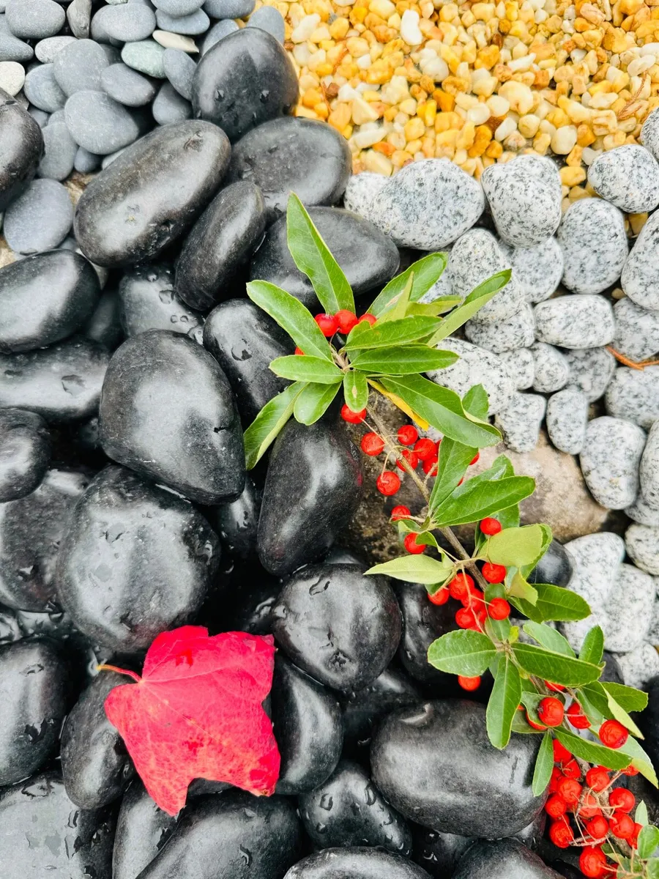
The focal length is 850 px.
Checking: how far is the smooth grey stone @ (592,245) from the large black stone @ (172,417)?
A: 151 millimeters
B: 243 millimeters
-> A
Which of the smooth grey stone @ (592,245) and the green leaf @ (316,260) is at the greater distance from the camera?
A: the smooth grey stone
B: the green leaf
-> A
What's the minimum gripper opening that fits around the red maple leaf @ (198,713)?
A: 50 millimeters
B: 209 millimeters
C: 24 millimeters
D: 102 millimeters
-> A
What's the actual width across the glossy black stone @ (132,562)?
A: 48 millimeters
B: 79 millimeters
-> A
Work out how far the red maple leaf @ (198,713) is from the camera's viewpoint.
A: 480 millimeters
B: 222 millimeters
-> B
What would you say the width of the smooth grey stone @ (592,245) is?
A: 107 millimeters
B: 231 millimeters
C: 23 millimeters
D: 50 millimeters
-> C
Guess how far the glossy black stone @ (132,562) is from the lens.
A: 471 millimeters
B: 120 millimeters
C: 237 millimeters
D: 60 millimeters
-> C
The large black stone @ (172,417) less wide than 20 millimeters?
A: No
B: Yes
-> A
